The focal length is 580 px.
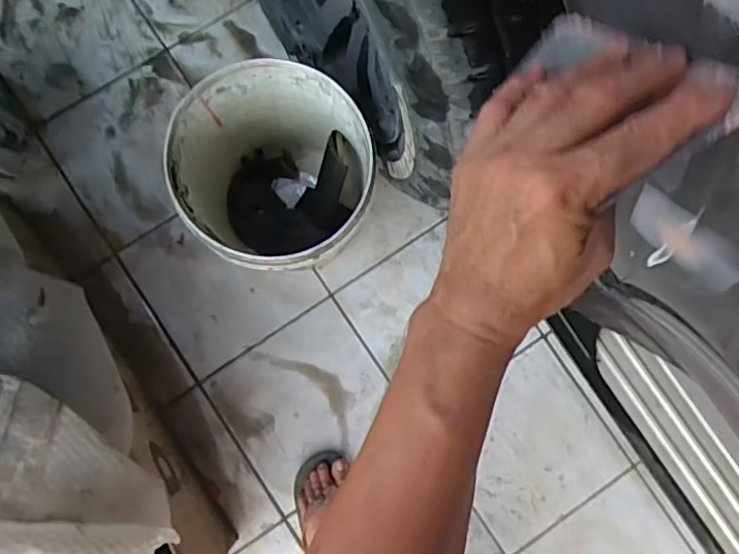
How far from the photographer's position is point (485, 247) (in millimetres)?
286

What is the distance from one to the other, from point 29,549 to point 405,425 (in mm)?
605

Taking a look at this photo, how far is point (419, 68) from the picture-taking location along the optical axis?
0.612 metres

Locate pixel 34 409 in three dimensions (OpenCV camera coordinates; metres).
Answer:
(-0.415, 0.165, 0.741)

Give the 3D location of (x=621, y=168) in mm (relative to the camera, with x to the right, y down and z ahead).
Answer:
(114, -49, 259)

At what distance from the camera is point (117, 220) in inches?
49.44

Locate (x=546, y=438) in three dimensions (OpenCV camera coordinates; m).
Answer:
(0.358, 0.327, 1.169)

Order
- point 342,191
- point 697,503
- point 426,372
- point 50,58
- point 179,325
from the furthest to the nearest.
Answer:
point 50,58 → point 179,325 → point 342,191 → point 697,503 → point 426,372

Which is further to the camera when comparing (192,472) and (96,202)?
(96,202)

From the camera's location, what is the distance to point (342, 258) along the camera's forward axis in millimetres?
1216

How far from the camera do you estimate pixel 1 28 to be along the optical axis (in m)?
1.415

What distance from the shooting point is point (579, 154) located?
0.262m

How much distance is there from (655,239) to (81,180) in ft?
3.961

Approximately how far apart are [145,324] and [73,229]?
0.847 ft

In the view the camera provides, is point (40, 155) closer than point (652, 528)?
No

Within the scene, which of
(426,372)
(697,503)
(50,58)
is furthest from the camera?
(50,58)

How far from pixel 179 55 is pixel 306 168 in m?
0.414

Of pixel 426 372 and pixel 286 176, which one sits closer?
pixel 426 372

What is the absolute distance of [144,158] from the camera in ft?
4.293

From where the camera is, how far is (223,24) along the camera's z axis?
135.2 centimetres

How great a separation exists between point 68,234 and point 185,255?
9.54 inches

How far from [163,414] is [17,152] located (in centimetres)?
64.3

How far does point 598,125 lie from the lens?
0.274 m
